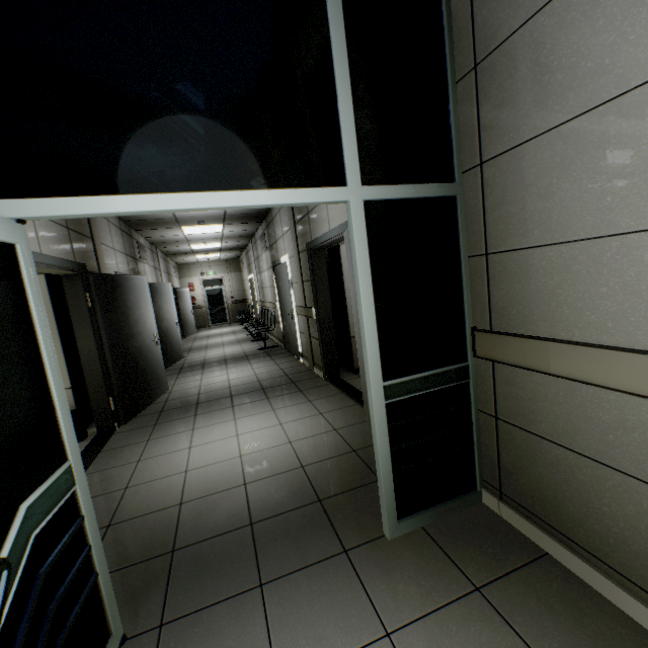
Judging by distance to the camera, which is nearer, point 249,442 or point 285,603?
point 285,603

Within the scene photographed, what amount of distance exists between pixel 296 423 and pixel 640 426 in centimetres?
304

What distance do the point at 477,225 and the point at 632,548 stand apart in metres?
1.64

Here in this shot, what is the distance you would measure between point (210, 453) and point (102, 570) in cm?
184

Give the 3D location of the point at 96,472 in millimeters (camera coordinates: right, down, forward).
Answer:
(-2268, 1480, 3232)

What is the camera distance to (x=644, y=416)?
4.09 ft

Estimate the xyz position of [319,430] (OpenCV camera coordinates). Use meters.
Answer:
(-0.05, 1.16, 3.51)

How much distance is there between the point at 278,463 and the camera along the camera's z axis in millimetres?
2967

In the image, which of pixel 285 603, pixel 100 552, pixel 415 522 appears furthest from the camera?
pixel 415 522

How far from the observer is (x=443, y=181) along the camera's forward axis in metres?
1.90

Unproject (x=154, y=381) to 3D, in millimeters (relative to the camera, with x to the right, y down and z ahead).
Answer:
(-2766, 933, 5285)

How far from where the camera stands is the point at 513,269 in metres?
1.68

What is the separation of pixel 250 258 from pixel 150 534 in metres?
10.9

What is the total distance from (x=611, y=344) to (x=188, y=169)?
76.9 inches

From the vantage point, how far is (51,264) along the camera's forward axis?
325 cm

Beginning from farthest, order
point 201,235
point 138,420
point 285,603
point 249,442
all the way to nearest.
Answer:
point 201,235, point 138,420, point 249,442, point 285,603

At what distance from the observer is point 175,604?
5.64ft

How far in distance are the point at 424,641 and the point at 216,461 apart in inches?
90.2

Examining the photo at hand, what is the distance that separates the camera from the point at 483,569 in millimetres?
1694

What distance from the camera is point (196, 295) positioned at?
646 inches

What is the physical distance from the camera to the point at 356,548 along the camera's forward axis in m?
1.93

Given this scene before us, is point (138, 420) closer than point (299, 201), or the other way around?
point (299, 201)

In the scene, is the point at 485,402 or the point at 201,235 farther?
the point at 201,235
